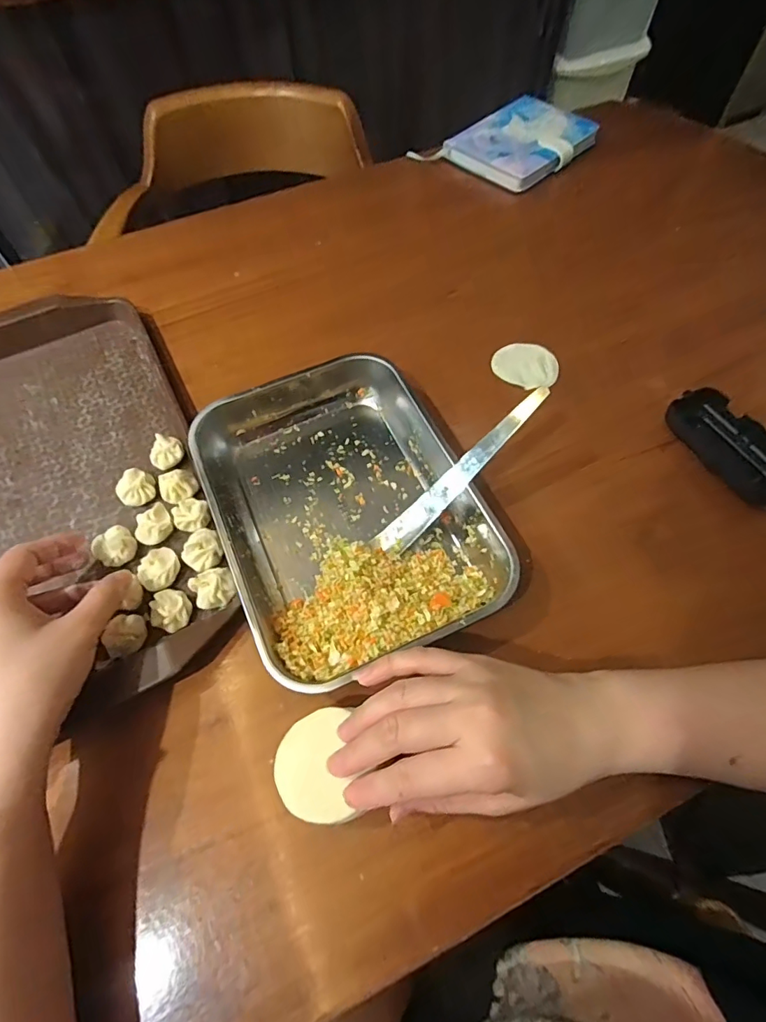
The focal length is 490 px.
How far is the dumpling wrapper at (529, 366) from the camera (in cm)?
46.8
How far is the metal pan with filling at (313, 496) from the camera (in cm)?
38.4
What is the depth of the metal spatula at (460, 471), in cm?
36.7
